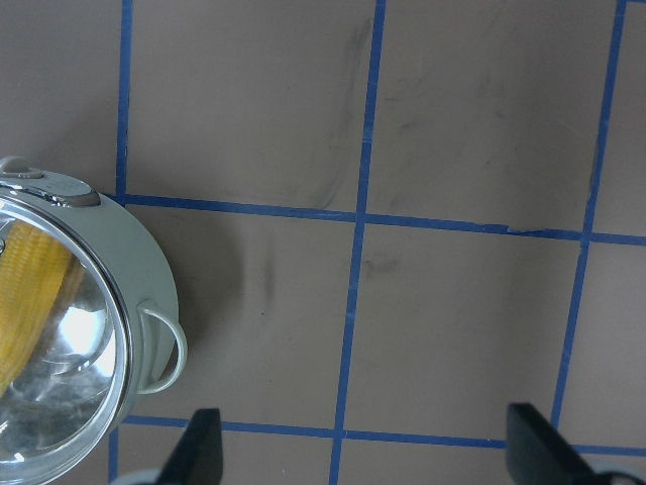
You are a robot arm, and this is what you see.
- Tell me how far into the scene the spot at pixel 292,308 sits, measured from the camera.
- The spot at pixel 292,308 sits about 0.488m away.
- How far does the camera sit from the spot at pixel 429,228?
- That's 0.480m.
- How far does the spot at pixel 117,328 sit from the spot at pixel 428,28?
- I get 0.389m.
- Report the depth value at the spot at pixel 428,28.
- 0.454m.
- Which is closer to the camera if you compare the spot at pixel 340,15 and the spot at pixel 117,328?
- The spot at pixel 117,328 is closest.
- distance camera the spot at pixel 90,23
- The camera is 0.446m from the spot at pixel 90,23.
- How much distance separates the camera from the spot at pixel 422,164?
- 0.471m, roughly.
